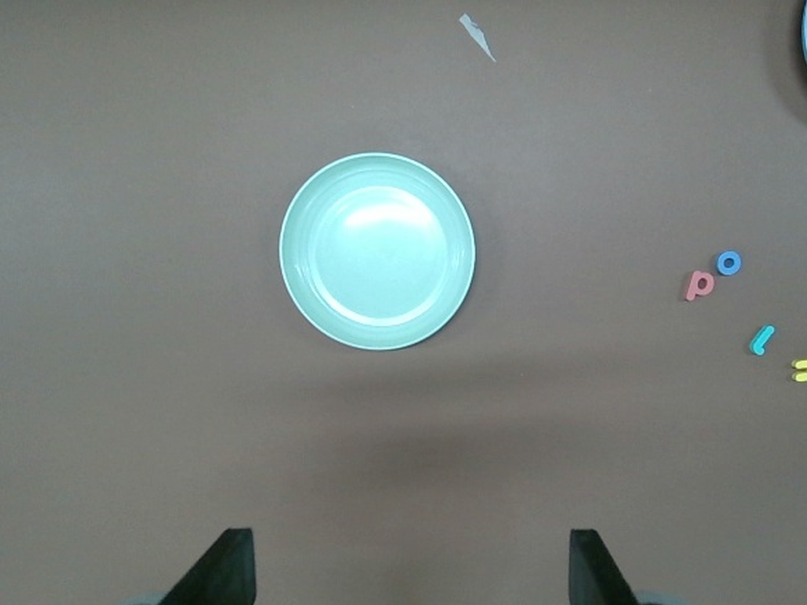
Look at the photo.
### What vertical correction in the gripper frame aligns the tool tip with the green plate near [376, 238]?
13.0 cm up

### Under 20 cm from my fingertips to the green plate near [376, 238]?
nope

